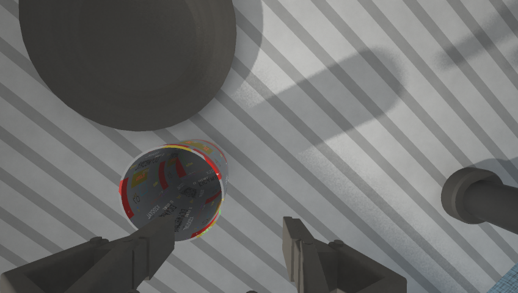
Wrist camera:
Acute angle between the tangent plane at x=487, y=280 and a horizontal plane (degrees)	0
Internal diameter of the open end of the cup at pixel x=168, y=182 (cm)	8
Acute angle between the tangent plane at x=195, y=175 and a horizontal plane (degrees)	0
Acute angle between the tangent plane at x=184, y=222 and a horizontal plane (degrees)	89
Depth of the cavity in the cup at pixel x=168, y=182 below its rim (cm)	12
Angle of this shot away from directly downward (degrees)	8
